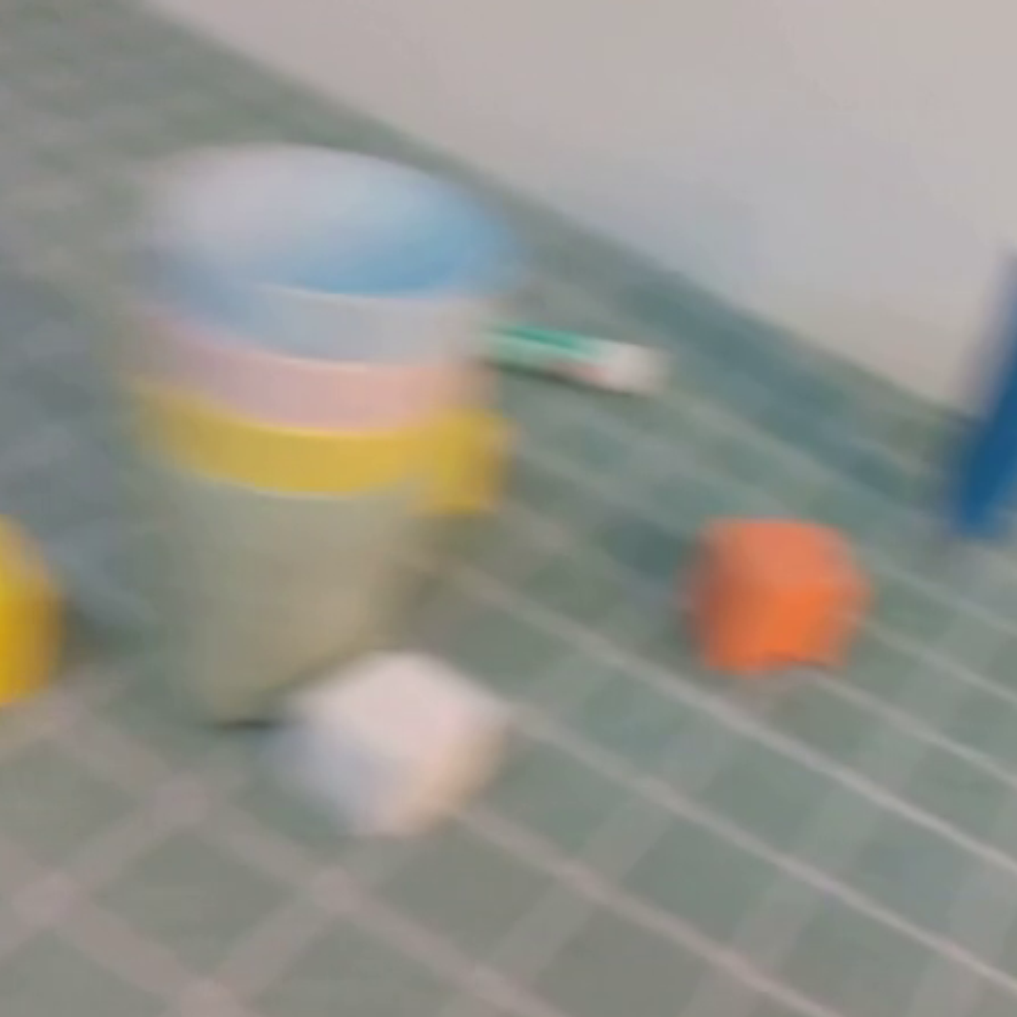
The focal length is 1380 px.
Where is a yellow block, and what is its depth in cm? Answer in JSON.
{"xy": [35, 655], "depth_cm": 36.6}
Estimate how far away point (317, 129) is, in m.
0.653
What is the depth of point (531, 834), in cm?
35.6
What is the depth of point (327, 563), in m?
0.343
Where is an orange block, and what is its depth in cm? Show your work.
Position in the image: (774, 584)
Edges: (779, 519), (779, 662)
Size in the image = 662 − 519 = 143 px
True size ≈ 4.8 cm
Distance from the camera = focal length × true size ÷ size in the image = 1380 × 4.8 ÷ 143 = 46.3 cm
